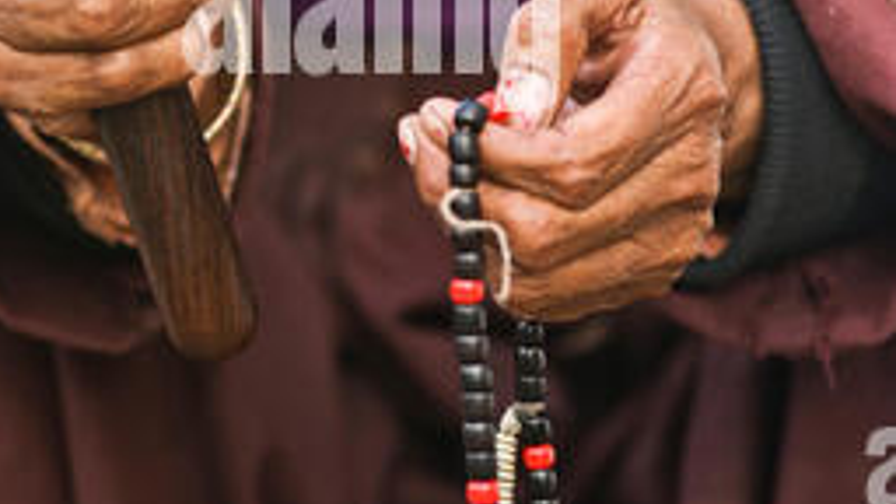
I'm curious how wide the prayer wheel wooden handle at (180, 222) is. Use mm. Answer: Just about 24 millimetres.
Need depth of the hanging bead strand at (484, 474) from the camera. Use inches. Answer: Roughly 28.6 inches from the viewpoint.
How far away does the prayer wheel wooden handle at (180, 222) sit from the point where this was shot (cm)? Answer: Somewhere near 74.0 centimetres.
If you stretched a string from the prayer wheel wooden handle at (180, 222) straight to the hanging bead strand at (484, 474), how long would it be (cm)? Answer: Just about 10.1 centimetres.
